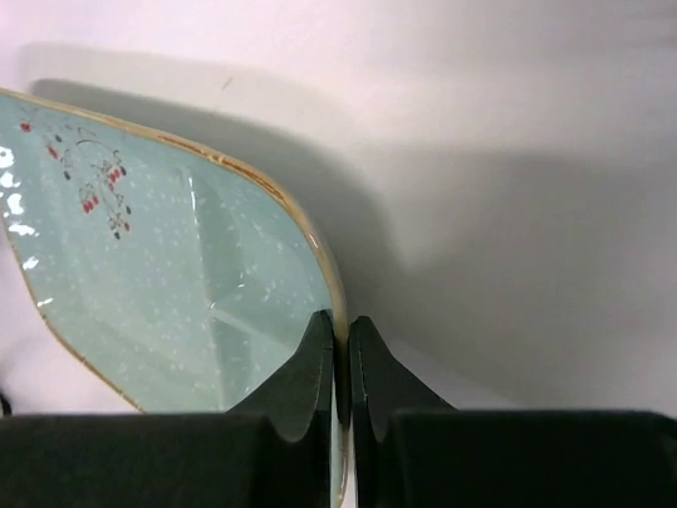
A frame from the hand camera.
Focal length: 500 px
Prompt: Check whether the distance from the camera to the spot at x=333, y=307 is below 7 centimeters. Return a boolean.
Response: False

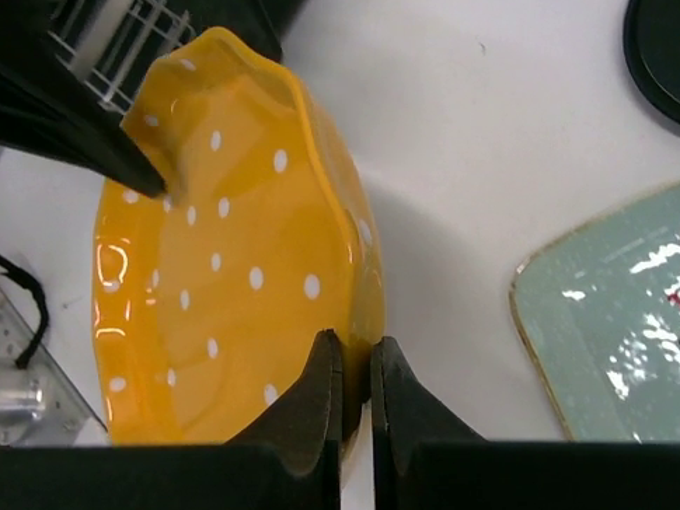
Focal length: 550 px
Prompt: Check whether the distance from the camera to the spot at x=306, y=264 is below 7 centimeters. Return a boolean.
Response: False

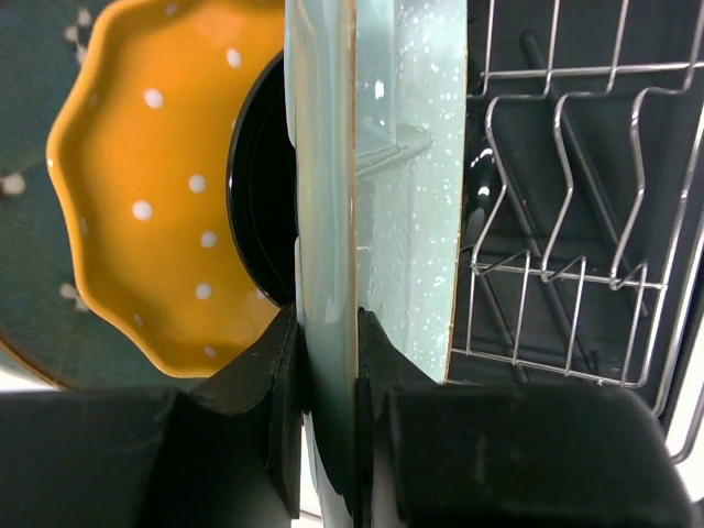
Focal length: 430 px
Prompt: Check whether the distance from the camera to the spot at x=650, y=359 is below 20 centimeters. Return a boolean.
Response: False

